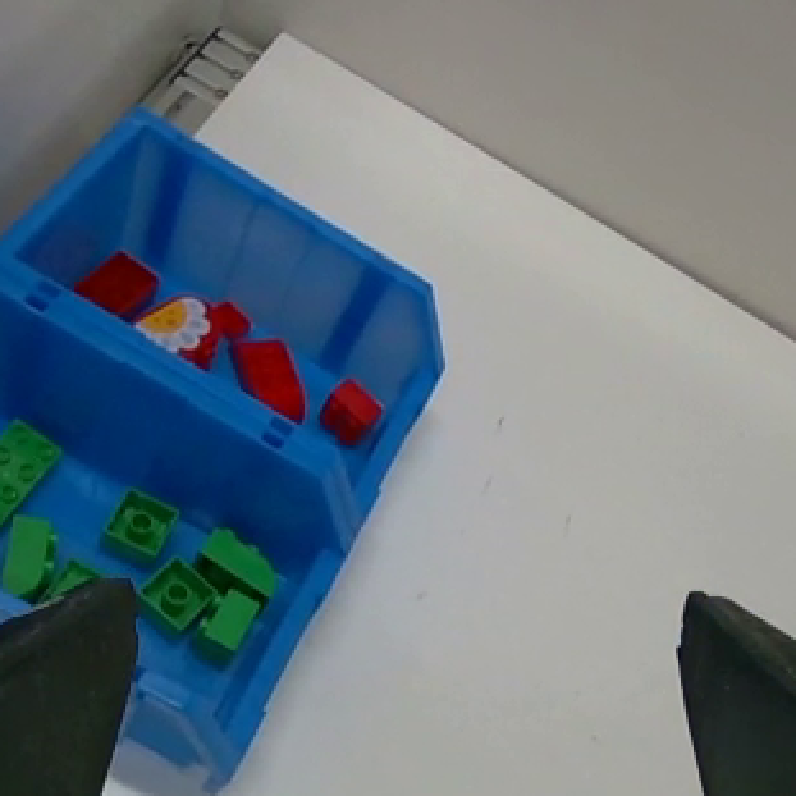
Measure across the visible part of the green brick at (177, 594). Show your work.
True size ≈ 3.6 cm
Edges: (152, 620), (199, 573)
Size in the image = √((199 − 152)² + (620 − 573)²) = 66 px
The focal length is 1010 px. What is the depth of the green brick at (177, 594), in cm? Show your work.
Distance from the camera = focal length × true size ÷ size in the image = 1010 × 3.6 ÷ 66 = 55.1 cm
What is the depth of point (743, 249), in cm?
86.0
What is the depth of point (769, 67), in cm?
73.2
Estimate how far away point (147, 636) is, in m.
0.54
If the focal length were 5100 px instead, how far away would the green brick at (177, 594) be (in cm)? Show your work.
Distance from the camera = focal length × true size ÷ size in the image = 5100 × 3.6 ÷ 66 = 278.2 cm
